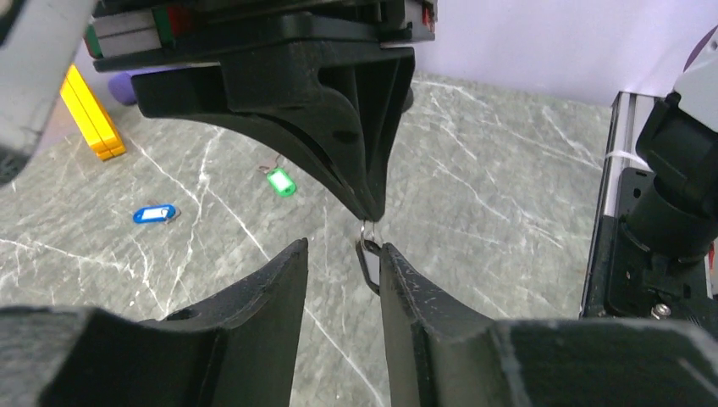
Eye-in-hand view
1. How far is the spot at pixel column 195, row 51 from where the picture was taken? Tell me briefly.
Looking through the camera, the spot at pixel column 195, row 51 is about 8 cm away.
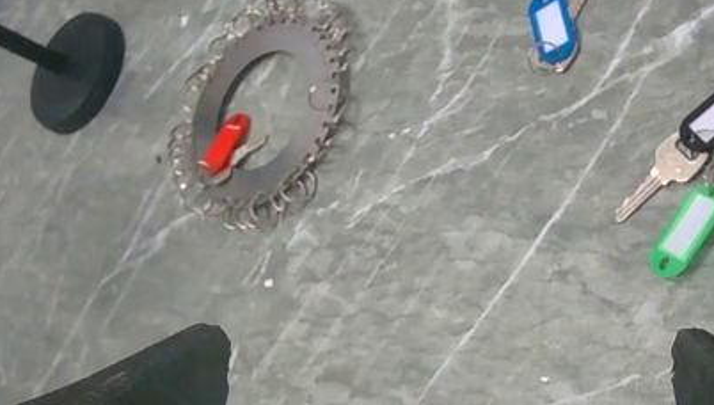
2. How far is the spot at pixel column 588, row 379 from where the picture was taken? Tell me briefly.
Looking through the camera, the spot at pixel column 588, row 379 is about 34 cm away.
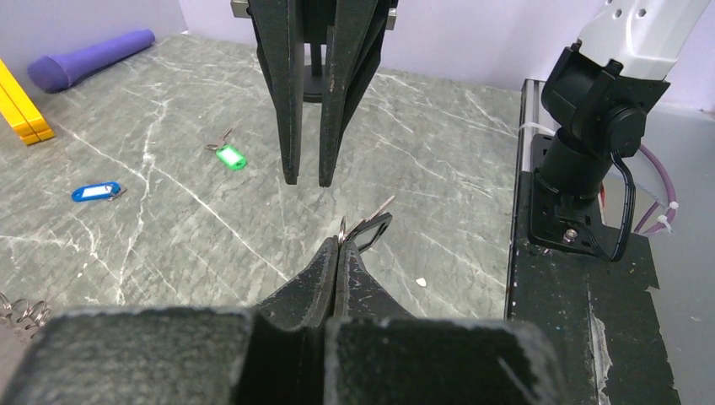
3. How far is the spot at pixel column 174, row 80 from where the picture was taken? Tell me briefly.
Looking through the camera, the spot at pixel column 174, row 80 is about 60 cm away.
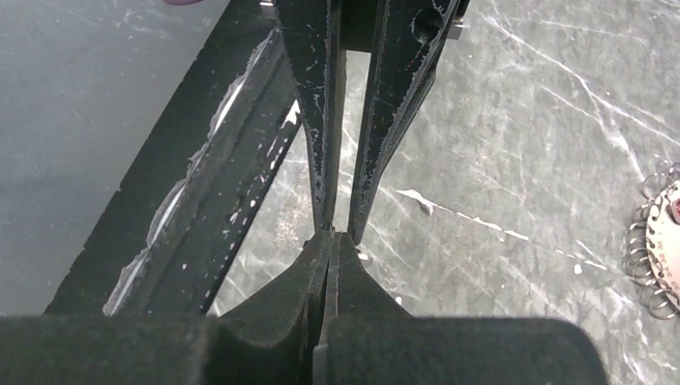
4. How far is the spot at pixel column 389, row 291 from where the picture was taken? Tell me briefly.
Looking through the camera, the spot at pixel column 389, row 291 is about 35 cm away.
